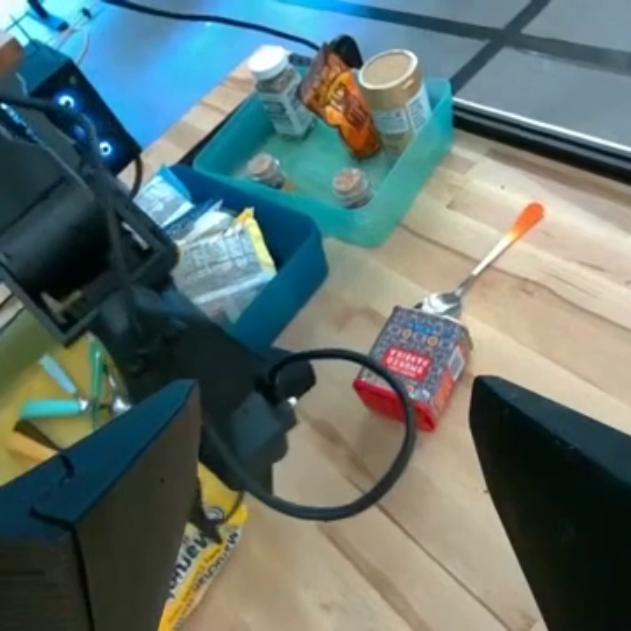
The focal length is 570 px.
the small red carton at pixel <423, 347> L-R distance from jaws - 91 millimeters to the right
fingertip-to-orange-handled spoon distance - 412 millimeters
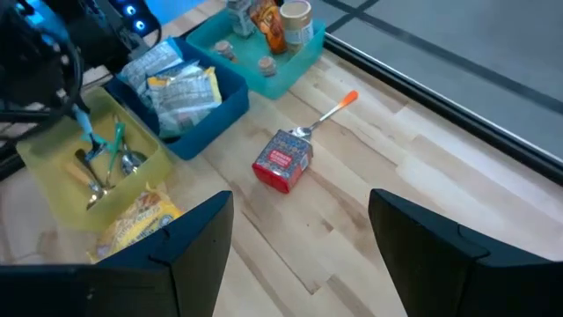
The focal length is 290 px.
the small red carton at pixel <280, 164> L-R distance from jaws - 11 millimeters to the left
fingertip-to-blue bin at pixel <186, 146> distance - 422 millimeters
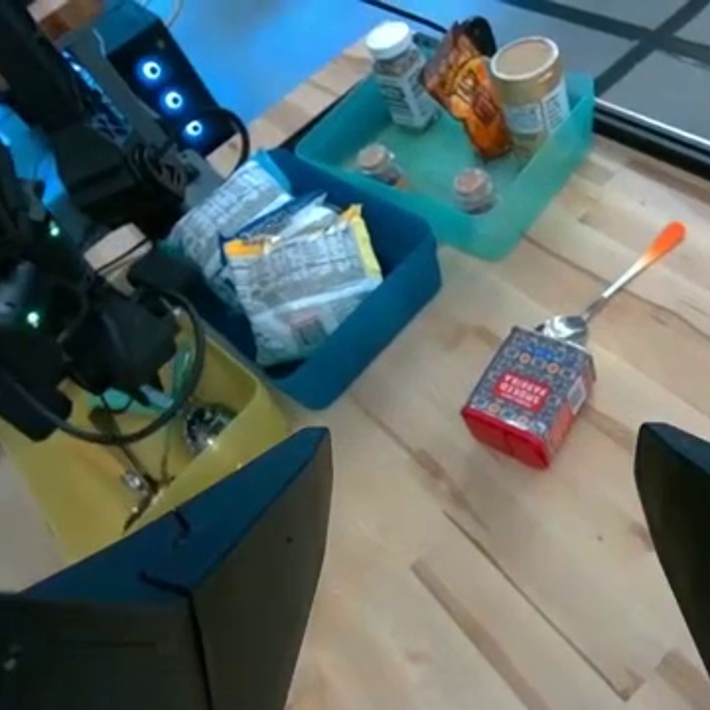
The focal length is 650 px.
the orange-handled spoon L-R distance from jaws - 90 millimeters to the right
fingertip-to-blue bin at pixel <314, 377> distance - 415 millimeters
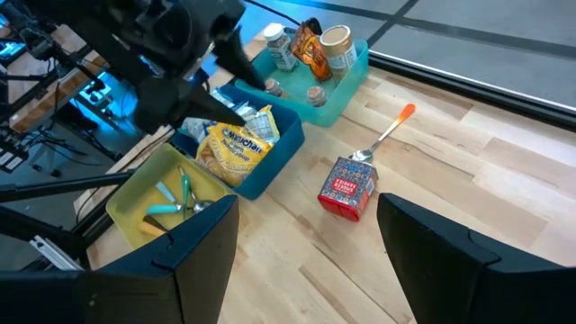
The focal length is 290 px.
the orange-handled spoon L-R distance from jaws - 120 millimeters to the right
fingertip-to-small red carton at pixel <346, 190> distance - 344 millimeters
